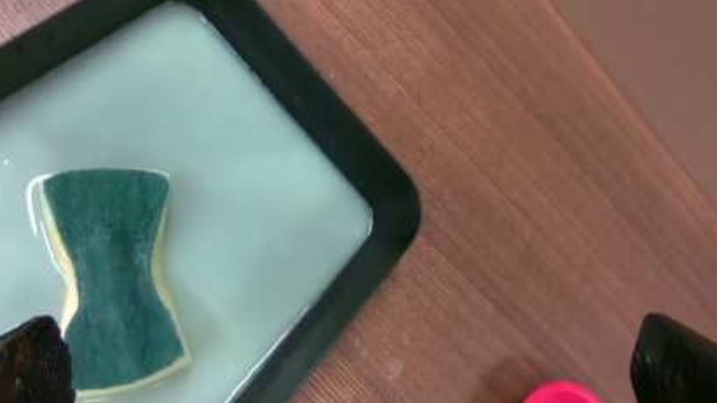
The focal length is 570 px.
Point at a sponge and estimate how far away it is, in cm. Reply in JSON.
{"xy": [110, 283], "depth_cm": 22.7}
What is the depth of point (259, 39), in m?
0.300
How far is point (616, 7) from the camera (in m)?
0.433
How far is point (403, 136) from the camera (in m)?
0.358
